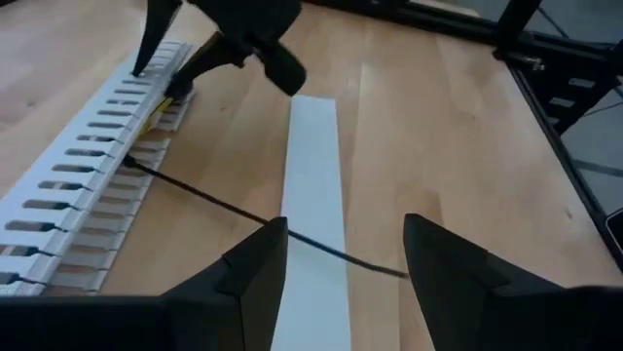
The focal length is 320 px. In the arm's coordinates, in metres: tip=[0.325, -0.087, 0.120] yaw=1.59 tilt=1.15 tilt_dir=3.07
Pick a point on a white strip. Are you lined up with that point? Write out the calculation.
White strip: pixel (312, 321)
Spot straight below the gripper: (290, 347)
Gap right in the picture ~ 0.013 m
Gap up in the picture ~ 0.017 m
Picture right, in the arm's axes = (cos(yaw), sin(yaw)) = (cos(1.59), sin(1.59)) = (-0.019, 1.000)
Picture up, in the arm's axes = (-sin(yaw), cos(yaw)) = (-1.000, -0.019)
Move = gap right * picture right + gap up * picture up = 0.013 * (-0.019, 1.000) + 0.017 * (-1.000, -0.019) = (-0.017, 0.013) m
New position = tip + move = (0.325, -0.087) + (-0.017, 0.013) = (0.308, -0.074) m
Length of the move = sqrt((-0.017)**2 + 0.013**2) = 0.021 m
Lined up (within 0.02 m)? 0.021 >= 0.02, so no
